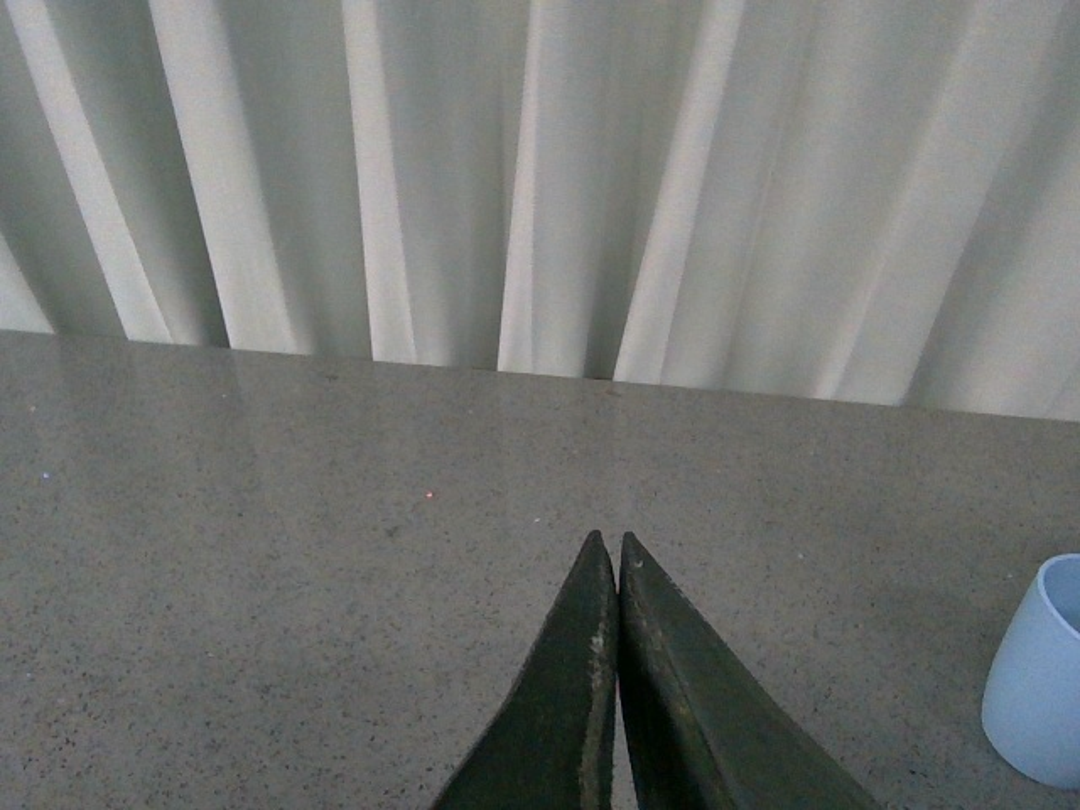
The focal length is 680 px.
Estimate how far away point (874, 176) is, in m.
0.544
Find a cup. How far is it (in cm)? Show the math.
Location: (1045, 696)
Endpoints: (1030, 586), (1030, 777)
Size in pixels = 777 - 586 = 191 px
Physical size ~ 9.6 cm
Distance = focal length * physical size / size in pixels = 680 * 9.6 / 191 = 34.2 cm
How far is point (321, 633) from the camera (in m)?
0.408
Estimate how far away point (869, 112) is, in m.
0.515
